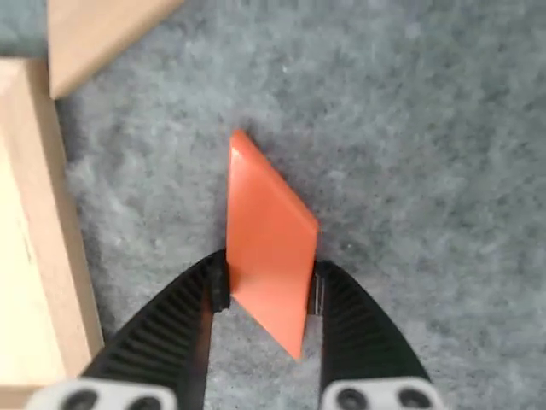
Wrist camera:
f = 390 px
Prompt: Can you tell me whether the square wooden tray @ (59, 257) or the surface at (395, 389) is closer to the camera?
Response: the surface at (395, 389)

Prompt: Which of the surface at (378, 186) or the surface at (141, 374) is the shorter distance from the camera?
Response: the surface at (141, 374)

Prompt: How far from the camera would you say the surface at (140, 254) is?
Response: about 12.1 centimetres

Prompt: Estimate the distance that separates the surface at (131, 14) and the square wooden tray @ (59, 257).
Response: about 7.0 centimetres

Prompt: What's the distance from my viewpoint to the surface at (131, 14)?
Response: about 8.6 centimetres

Prompt: So how far is the surface at (510, 292) from the surface at (140, 254)?
Response: about 11.7 centimetres

Prompt: Could you tell me how far apart the surface at (378, 186) and the surface at (141, 374) really are?
Response: about 7.5 centimetres

Prompt: What's the distance to the surface at (252, 194) from the camera position?
Response: about 10.3 centimetres

